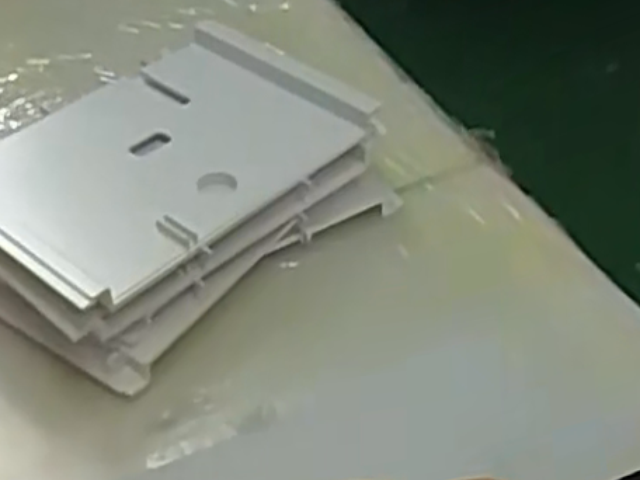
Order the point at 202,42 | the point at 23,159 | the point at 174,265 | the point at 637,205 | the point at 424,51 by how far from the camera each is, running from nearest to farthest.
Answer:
the point at 174,265
the point at 23,159
the point at 202,42
the point at 424,51
the point at 637,205

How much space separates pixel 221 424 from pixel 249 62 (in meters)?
0.20

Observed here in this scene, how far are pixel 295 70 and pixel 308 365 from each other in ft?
0.52

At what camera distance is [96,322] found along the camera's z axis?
1.275 ft

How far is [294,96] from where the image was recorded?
0.49 meters

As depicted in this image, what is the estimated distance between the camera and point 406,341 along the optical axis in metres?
0.45

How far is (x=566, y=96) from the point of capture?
996 millimetres

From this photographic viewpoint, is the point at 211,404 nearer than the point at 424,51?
Yes

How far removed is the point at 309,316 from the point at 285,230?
43 mm

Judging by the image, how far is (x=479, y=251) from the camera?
1.591 ft

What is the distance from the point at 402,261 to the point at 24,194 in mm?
187

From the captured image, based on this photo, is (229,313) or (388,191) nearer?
(229,313)

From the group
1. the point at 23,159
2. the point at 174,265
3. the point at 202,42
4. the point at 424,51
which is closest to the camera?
the point at 174,265

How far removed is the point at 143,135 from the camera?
467 mm

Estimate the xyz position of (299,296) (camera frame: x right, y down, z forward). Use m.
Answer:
(-0.010, 0.027, 0.460)

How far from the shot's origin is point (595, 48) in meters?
0.95

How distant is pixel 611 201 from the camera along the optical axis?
1.12 metres

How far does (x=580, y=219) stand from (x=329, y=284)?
2.408 feet

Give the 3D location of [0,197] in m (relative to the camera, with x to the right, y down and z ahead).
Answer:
(-0.153, -0.020, 0.459)

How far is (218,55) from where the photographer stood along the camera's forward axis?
0.51m

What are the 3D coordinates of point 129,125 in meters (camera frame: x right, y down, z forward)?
(-0.092, -0.056, 0.466)

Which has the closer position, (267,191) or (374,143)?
(267,191)

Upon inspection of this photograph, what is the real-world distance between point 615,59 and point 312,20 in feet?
1.42
